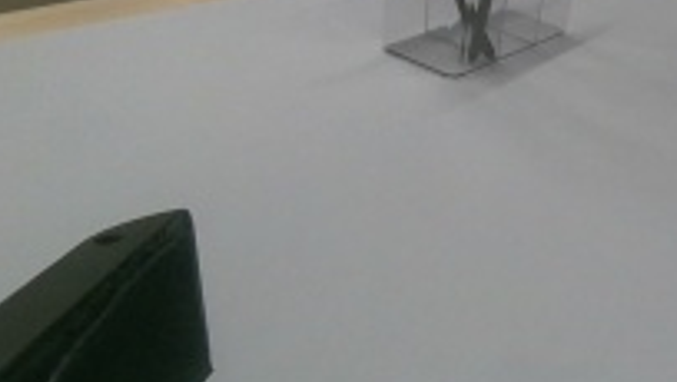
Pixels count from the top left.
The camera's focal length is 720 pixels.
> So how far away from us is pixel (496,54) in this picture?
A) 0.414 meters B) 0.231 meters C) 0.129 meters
A
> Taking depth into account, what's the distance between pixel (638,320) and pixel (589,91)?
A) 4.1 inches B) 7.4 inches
B
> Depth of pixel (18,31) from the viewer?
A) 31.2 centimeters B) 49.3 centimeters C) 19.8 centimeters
B
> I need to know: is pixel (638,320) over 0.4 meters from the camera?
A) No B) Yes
A
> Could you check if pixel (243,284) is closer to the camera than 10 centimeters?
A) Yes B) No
B
